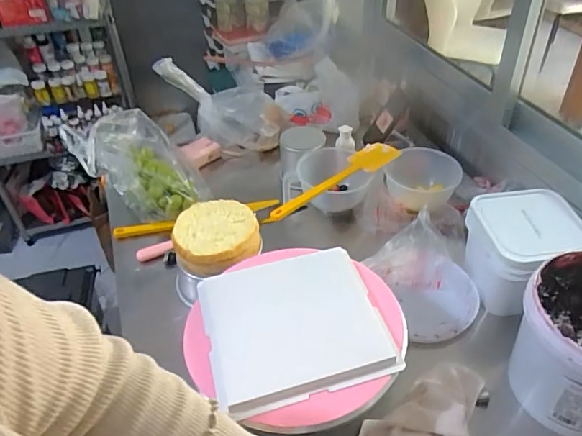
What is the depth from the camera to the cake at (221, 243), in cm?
83.0
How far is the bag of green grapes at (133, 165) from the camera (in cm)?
103.6
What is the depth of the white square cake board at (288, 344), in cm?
68.0
